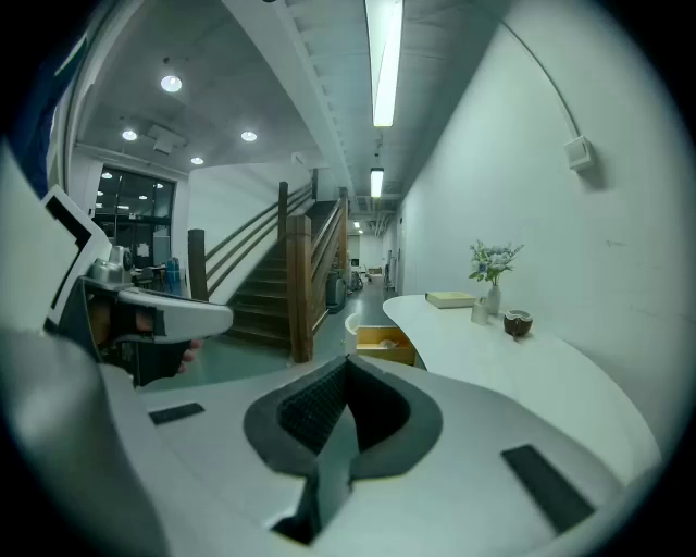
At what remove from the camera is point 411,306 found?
74.8 centimetres

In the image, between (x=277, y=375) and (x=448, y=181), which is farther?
(x=448, y=181)

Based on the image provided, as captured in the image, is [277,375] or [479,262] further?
[479,262]

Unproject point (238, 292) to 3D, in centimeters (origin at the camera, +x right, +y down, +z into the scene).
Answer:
(-158.7, 23.9, 216.6)

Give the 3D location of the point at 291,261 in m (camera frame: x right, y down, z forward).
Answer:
(-0.429, -0.113, 1.254)

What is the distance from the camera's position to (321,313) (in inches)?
88.41

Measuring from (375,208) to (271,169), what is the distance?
280.8 centimetres

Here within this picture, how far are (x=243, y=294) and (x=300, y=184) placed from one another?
11.243ft

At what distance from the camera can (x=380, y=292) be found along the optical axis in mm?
4167

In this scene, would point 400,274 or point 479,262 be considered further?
point 400,274

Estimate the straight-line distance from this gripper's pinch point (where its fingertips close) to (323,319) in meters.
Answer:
2.304

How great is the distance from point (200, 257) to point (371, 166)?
116.54 inches

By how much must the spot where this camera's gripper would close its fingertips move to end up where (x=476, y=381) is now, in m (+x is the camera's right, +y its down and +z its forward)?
(0.267, 0.158, 0.137)

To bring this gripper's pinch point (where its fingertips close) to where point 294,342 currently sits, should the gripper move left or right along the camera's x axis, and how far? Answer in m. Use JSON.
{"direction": "left", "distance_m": 0.452}

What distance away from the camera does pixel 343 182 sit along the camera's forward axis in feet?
9.445

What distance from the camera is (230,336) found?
1693 mm

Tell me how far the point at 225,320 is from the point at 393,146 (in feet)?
9.079

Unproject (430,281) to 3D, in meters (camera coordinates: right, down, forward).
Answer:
(0.924, 0.059, 1.701)

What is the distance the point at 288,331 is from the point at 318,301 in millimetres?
545

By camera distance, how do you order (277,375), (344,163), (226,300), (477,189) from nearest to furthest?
(277,375) → (477,189) → (226,300) → (344,163)

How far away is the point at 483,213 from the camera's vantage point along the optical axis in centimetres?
76.7

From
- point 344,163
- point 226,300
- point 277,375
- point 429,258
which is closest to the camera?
point 277,375

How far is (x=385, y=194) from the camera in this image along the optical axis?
336.6cm

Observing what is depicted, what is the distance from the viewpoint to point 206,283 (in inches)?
64.03

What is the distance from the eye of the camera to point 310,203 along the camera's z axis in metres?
4.740

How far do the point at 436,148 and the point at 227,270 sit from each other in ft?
9.769

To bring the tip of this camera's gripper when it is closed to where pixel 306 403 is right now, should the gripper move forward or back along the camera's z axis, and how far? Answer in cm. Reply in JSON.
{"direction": "back", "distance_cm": 4.1}
